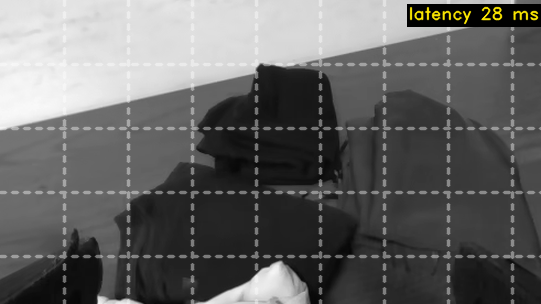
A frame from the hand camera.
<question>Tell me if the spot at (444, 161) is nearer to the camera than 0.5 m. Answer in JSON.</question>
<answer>{"estimate": true}</answer>
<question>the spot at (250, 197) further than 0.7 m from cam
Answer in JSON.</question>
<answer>{"estimate": false}</answer>
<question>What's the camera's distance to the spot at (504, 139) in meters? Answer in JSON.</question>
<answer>{"estimate_m": 0.371}</answer>
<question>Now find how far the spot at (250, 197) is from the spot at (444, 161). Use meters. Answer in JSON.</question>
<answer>{"estimate_m": 0.159}</answer>
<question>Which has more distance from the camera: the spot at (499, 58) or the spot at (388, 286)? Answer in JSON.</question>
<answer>{"estimate": "spot at (499, 58)"}</answer>
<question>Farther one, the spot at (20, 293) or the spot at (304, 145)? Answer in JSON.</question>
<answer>{"estimate": "spot at (304, 145)"}</answer>
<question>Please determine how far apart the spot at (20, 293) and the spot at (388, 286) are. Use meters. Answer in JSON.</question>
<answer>{"estimate_m": 0.245}</answer>
